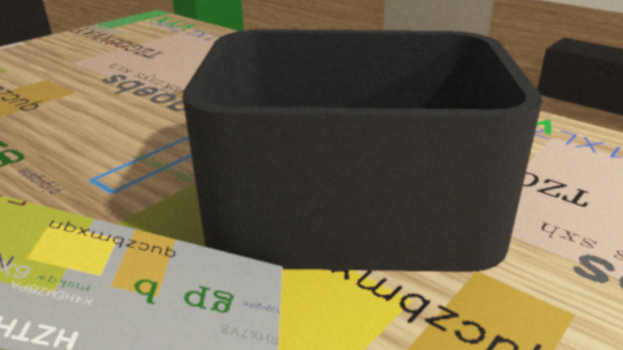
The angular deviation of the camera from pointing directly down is 60 deg.
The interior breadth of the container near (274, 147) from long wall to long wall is 0.10 metres.
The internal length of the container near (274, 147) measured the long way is 0.13 metres.
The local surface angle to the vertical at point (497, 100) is 0 deg.
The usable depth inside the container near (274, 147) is 0.07 metres.
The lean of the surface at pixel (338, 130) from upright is 0 deg.
